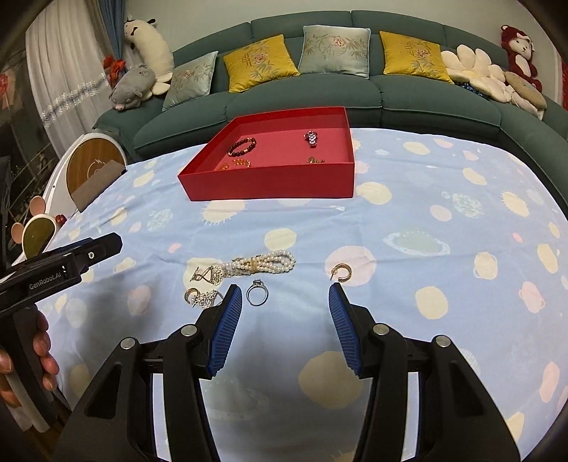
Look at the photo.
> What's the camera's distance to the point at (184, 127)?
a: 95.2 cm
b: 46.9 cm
a
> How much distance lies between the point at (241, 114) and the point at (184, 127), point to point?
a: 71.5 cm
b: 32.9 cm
b
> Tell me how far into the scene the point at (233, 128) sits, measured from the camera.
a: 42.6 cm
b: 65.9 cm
a
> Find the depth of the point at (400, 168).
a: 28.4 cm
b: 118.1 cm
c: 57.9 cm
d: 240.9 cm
a
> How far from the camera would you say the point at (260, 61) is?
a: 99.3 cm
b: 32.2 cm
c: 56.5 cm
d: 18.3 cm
a
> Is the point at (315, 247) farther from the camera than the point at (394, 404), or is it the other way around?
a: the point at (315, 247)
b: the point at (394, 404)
a
